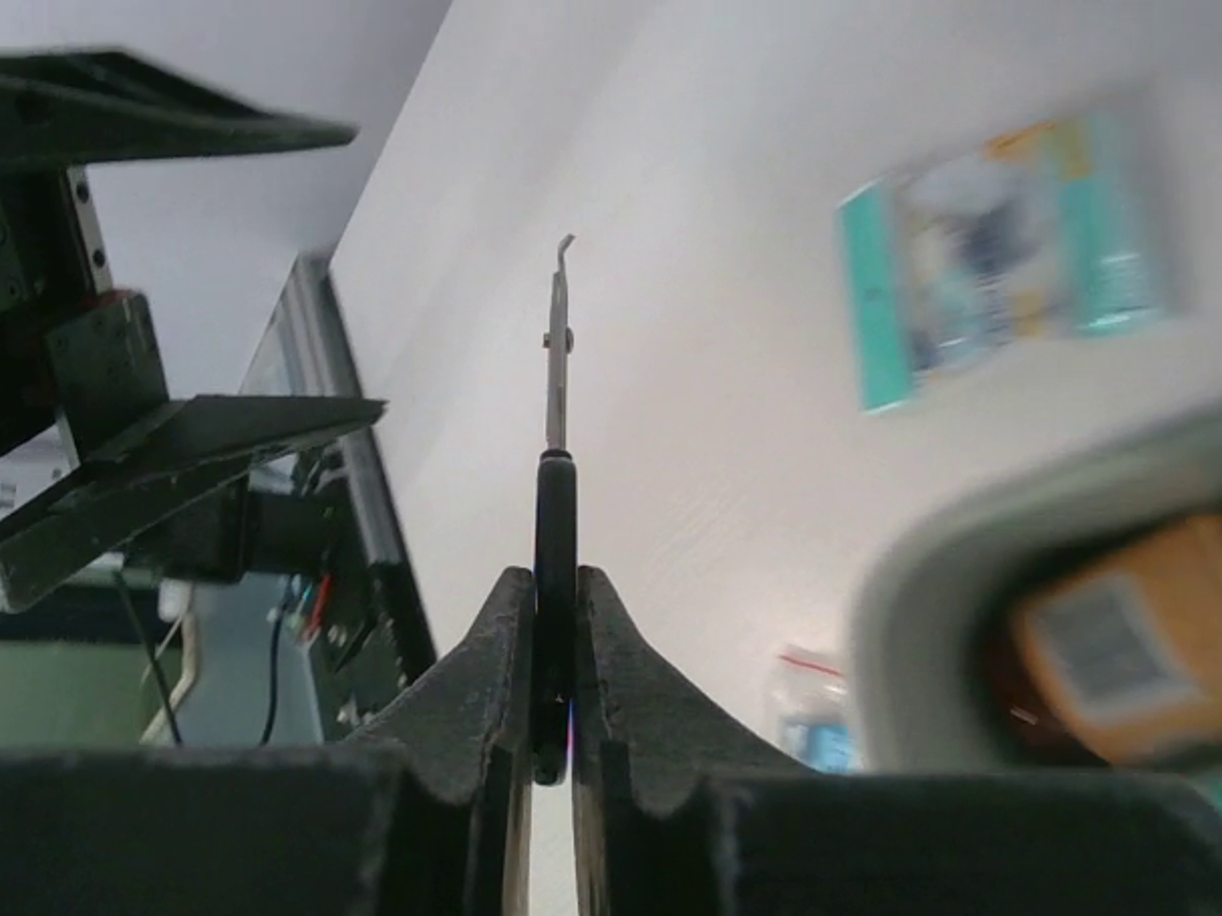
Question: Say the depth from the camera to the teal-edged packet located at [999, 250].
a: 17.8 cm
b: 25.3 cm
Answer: b

